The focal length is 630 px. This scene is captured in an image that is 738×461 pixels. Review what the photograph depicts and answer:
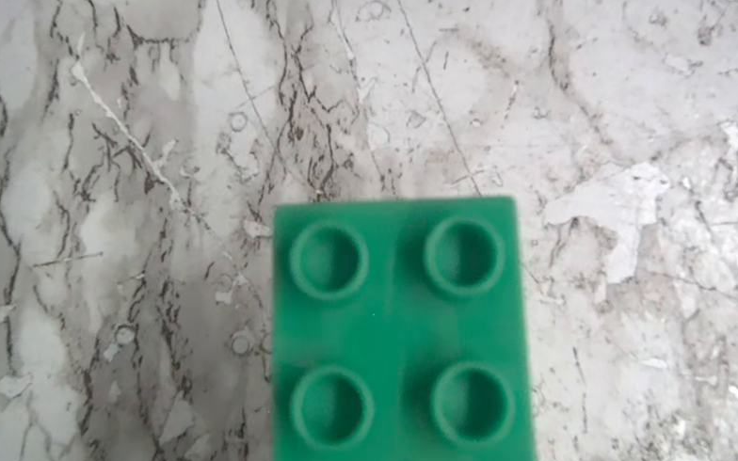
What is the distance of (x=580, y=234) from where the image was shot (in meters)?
0.171

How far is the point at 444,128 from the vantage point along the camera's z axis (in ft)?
0.575

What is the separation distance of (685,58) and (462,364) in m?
0.146

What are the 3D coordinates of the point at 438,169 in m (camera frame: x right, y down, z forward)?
(0.019, -0.016, 0.174)

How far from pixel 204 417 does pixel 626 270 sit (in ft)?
0.383

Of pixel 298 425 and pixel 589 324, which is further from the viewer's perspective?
pixel 589 324

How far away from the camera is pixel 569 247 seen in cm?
17.1

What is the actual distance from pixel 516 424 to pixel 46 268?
14.3 cm

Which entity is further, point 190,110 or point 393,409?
point 190,110

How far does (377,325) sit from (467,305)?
0.034 ft

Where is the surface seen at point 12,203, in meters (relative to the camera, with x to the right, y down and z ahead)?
(-0.098, -0.007, 0.172)

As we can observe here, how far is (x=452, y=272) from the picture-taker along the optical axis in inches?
2.82

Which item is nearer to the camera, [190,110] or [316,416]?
[316,416]

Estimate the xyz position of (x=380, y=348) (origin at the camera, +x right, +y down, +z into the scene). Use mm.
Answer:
(1, 12, 71)

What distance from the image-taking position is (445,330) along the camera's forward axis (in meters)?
0.072

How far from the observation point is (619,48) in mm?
179

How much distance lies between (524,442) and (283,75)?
0.130m

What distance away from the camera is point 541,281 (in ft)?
0.557

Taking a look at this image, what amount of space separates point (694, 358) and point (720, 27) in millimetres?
87

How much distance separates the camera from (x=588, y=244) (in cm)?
17.1

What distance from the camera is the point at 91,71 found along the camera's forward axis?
0.177m
